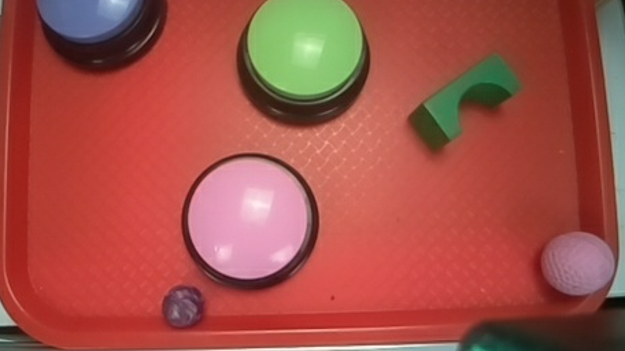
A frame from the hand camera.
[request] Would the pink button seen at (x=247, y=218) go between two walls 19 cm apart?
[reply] yes
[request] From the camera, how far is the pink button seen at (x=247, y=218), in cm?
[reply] 26.7 cm
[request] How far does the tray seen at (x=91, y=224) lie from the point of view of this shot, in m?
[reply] 0.301 m
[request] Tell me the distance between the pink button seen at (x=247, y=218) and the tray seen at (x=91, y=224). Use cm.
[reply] 11.4 cm
